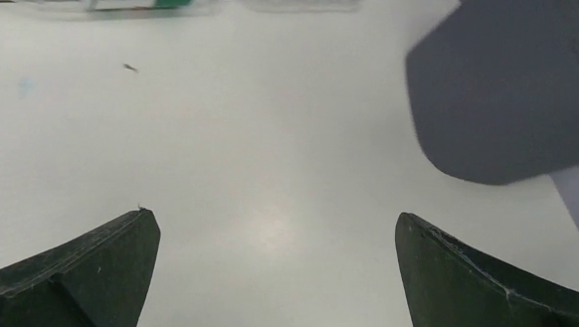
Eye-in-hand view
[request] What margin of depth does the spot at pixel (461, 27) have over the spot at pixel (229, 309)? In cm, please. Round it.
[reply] ~14 centimeters
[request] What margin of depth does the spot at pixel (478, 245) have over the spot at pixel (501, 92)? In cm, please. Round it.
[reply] ~9 centimeters
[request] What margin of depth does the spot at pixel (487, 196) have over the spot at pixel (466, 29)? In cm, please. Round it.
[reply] ~9 centimeters
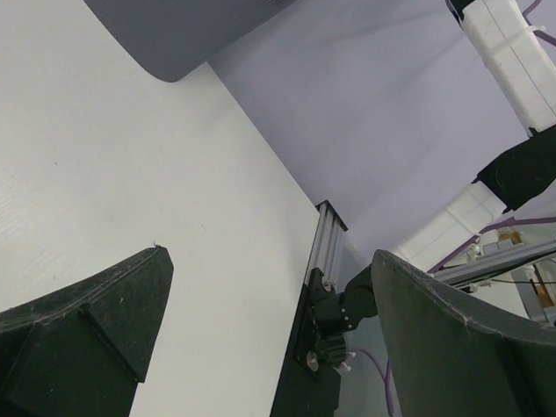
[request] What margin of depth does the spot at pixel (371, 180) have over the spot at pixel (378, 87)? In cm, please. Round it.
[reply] ~11 centimeters
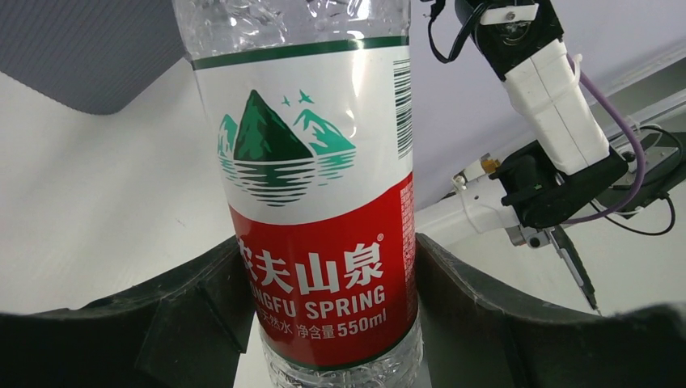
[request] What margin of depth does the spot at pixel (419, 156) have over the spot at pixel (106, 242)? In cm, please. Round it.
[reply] ~47 centimeters
